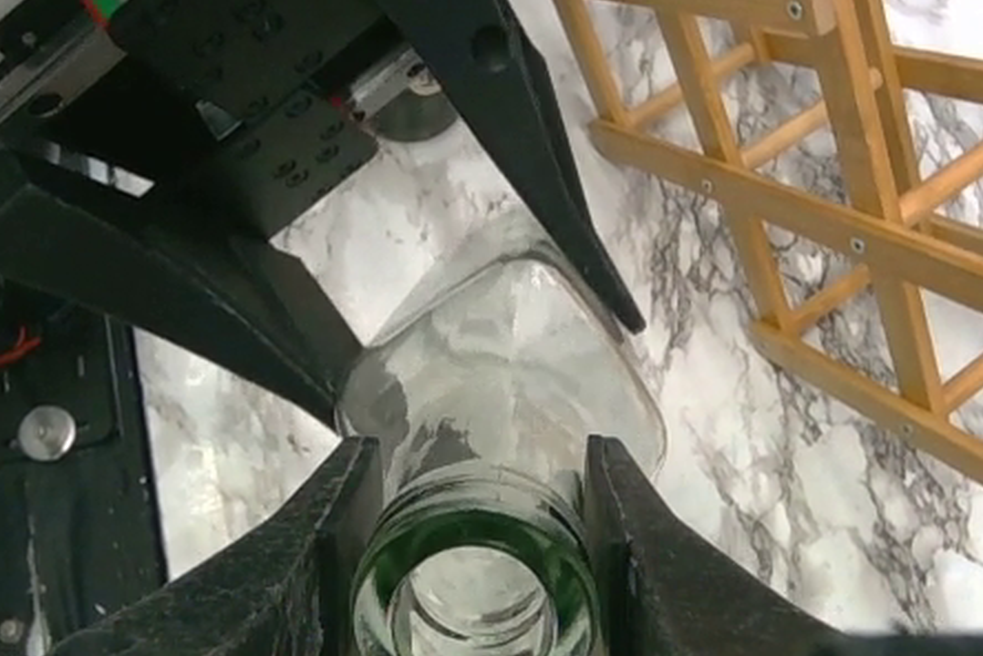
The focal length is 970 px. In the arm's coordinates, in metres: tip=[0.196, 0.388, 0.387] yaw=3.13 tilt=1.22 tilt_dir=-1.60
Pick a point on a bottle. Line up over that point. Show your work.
Bottle: at (488, 621)
Where the gripper would land: (489, 455)
Error right in the image ≈ -0.001 m
Error up in the image ≈ -0.025 m
Image right, in the arm's axes = (cos(yaw), sin(yaw)) = (cos(3.13), sin(3.13)) = (-1.000, 0.012)
Image up, in the arm's axes = (-sin(yaw), cos(yaw)) = (-0.012, -1.000)
Move = error right · image right + error up · image up = -0.001 · (-1.000, 0.012) + (-0.025) · (-0.012, -1.000) = (0.001, 0.025) m
New position = tip + move = (0.196, 0.388) + (0.001, 0.025) = (0.197, 0.413) m
Distance to move = √(0.001² + 0.025²) = 0.025 m
Lined up to begin with (within 0.02 m)? 0.025 ≥ 0.02, so no
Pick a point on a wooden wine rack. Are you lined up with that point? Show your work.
Wooden wine rack: at (802, 12)
Where the gripper would land: (489, 455)
Error right in the image ≈ 0.113 m
Error up in the image ≈ 0.192 m
Image right, in the arm's axes = (cos(yaw), sin(yaw)) = (cos(3.13), sin(3.13)) = (-1.000, 0.012)
Image up, in the arm's axes = (-sin(yaw), cos(yaw)) = (-0.012, -1.000)
Move = error right · image right + error up · image up = 0.113 · (-1.000, 0.012) + 0.192 · (-0.012, -1.000) = (-0.115, -0.191) m
New position = tip + move = (0.196, 0.388) + (-0.115, -0.191) = (0.081, 0.197) m
Distance to move = √((-0.115)² + (-0.191)²) = 0.223 m
Lined up (within 0.02 m)? 0.223 ≥ 0.02, so no
